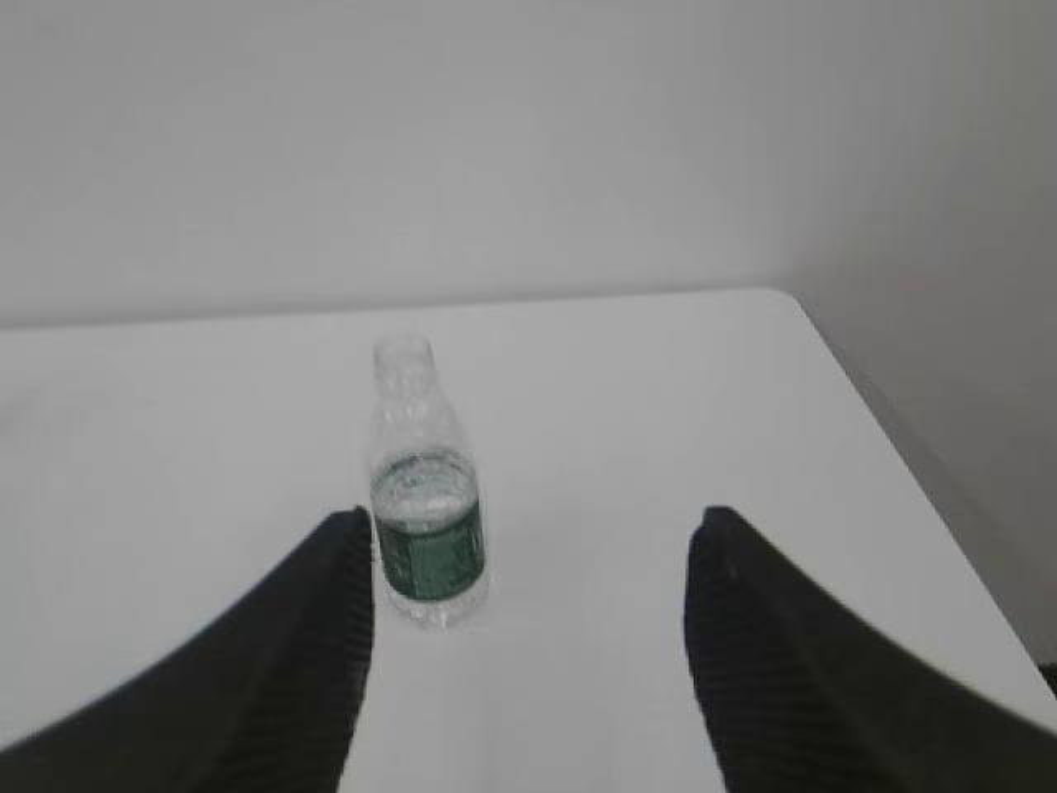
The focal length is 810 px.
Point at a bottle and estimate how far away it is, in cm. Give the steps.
Location: (420, 461)
Opposite edges: (371, 487), (474, 475)
Size in the image = √((474 - 371)² + (487 - 475)²) = 104 px
Actual size ≈ 5.5 cm
Depth = focal length · actual size / size in the image = 810 · 5.5 / 104 = 42.8 cm
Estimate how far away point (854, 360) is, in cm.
84.1
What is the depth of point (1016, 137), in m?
0.709
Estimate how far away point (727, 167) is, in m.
0.710
